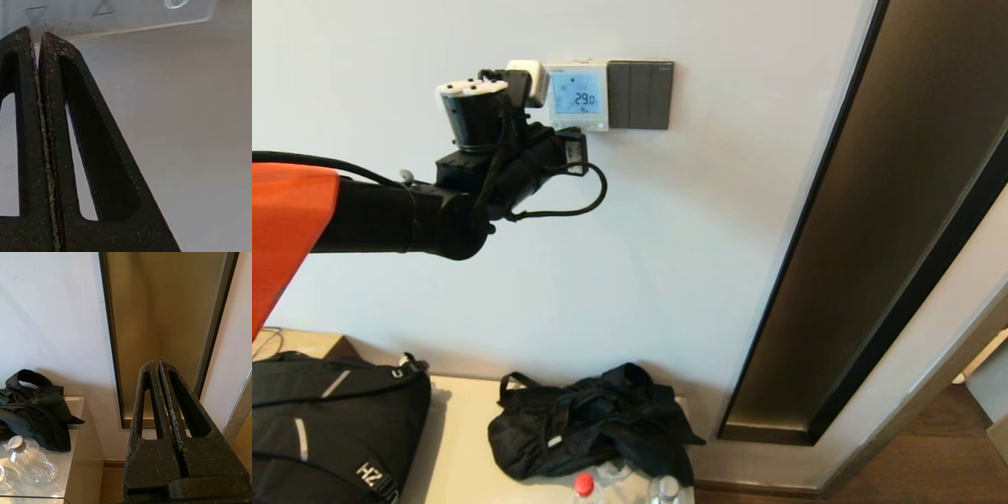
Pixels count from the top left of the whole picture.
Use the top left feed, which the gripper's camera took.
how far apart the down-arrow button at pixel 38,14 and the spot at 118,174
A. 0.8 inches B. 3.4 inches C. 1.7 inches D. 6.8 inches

C. 1.7 inches

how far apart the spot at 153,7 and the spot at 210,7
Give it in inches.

0.6 inches

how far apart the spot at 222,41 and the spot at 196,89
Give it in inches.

0.8 inches

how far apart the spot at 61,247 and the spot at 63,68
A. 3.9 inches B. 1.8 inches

B. 1.8 inches

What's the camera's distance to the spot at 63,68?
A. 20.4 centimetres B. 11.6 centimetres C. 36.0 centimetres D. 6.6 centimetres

B. 11.6 centimetres

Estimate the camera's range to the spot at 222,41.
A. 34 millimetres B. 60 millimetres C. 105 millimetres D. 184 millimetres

D. 184 millimetres

